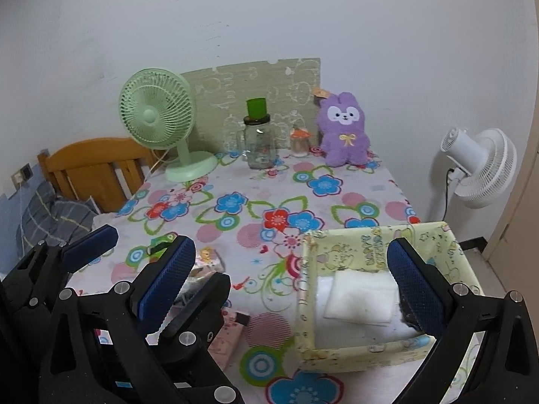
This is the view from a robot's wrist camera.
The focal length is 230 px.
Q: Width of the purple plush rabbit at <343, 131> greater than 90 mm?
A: Yes.
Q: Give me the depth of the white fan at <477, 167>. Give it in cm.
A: 55.6 cm.
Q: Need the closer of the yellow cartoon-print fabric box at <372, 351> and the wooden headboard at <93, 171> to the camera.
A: The yellow cartoon-print fabric box.
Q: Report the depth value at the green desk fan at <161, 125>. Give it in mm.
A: 477 mm.
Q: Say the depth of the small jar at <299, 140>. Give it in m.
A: 0.645 m.
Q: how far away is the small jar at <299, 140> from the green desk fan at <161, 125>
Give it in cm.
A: 37.1 cm.
